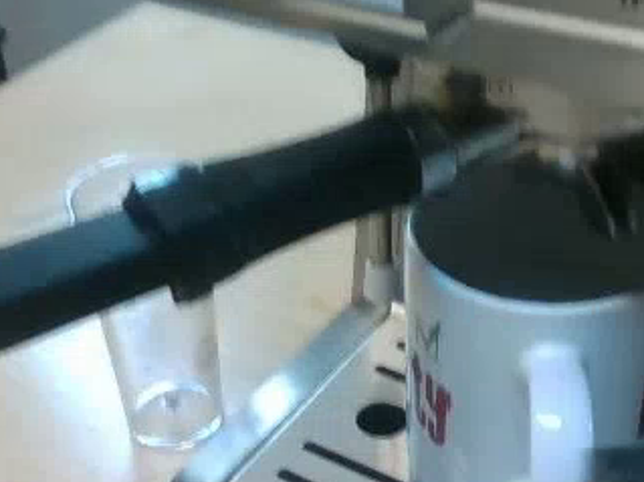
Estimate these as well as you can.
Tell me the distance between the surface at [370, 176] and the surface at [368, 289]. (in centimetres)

14.1 centimetres

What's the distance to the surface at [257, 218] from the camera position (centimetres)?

29.4 centimetres

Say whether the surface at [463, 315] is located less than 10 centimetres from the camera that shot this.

no

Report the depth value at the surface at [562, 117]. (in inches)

12.3 inches

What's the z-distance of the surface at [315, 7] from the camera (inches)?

11.5 inches

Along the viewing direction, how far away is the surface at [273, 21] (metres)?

0.301 metres

